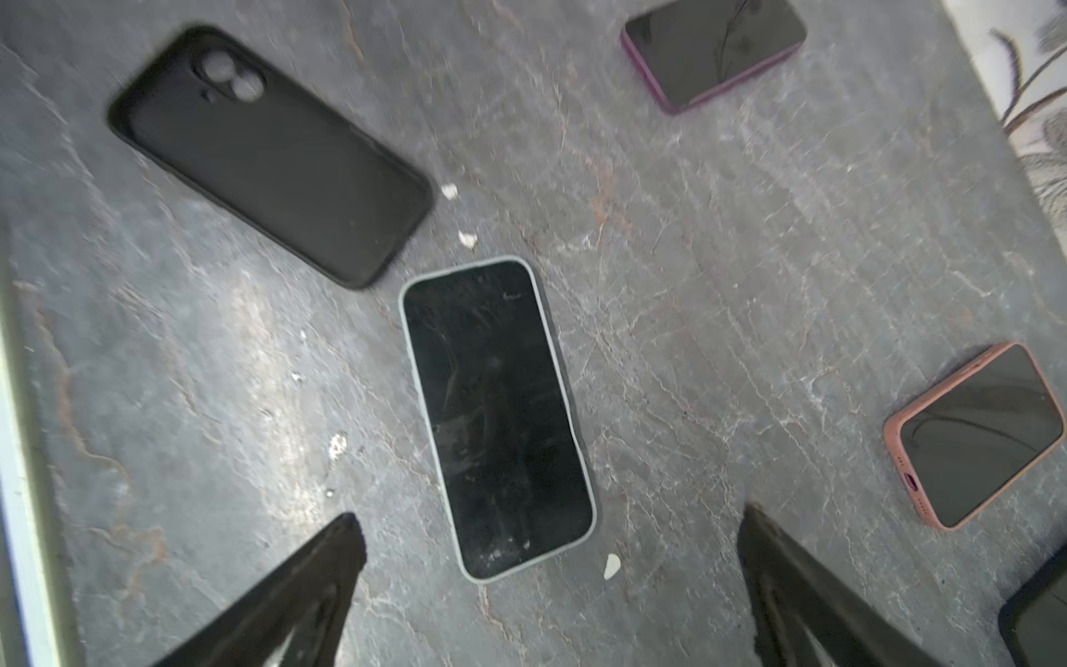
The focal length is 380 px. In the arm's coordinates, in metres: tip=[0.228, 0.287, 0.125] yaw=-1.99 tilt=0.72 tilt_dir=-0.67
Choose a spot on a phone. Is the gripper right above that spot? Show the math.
Phone: at (513, 473)
Going straight down, the gripper lands at: (499, 471)
Gap right in the picture: about 0.007 m
Gap up in the picture: about -0.001 m
Picture right, in the arm's axes = (cos(yaw), sin(yaw)) = (cos(-1.99), sin(-1.99)) = (-0.407, -0.913)
Picture up, in the arm's axes = (-sin(yaw), cos(yaw)) = (0.913, -0.407)
Move = gap right * picture right + gap up * picture up = 0.007 * (-0.407, -0.913) + (-0.001) * (0.913, -0.407) = (-0.004, -0.006) m
Goal = tip + move = (0.228, 0.287) + (-0.004, -0.006) = (0.224, 0.281) m
Length of the move = sqrt((-0.004)^2 + (-0.006)^2) = 0.007 m
Lined up (within 0.02 m)? 0.007 < 0.02, so yes
